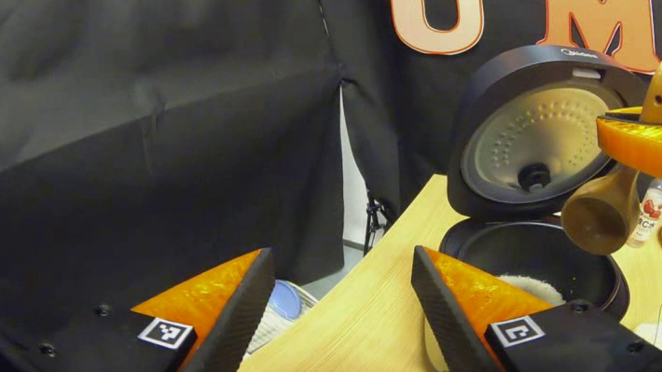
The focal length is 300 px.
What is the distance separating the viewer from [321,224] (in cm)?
131.7

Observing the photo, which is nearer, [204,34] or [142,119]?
[142,119]

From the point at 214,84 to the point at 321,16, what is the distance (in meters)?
0.58

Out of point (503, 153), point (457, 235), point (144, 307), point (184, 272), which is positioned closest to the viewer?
point (144, 307)

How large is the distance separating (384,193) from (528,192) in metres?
0.97

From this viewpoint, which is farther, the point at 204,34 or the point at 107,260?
the point at 204,34

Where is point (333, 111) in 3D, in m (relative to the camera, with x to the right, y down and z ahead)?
(0.009, -0.319, 1.093)

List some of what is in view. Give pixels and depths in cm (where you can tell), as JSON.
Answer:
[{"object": "small clear bottle", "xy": [652, 213]}, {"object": "open black rice cooker", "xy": [532, 167], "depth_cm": 30.8}, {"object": "pale wooden tabletop", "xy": [345, 354], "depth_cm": 37.3}]

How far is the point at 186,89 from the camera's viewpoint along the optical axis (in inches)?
22.53

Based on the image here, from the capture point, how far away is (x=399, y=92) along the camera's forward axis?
1026mm

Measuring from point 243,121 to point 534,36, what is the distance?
2.703ft

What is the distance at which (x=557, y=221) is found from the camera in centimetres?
33.9

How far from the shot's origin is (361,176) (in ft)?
4.30

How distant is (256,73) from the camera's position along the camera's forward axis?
737 millimetres

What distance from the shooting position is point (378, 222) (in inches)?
55.51

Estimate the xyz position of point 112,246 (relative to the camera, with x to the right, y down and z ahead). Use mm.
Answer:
(-454, 170, 499)

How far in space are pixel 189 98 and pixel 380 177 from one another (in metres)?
0.88

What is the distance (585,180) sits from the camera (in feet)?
0.93
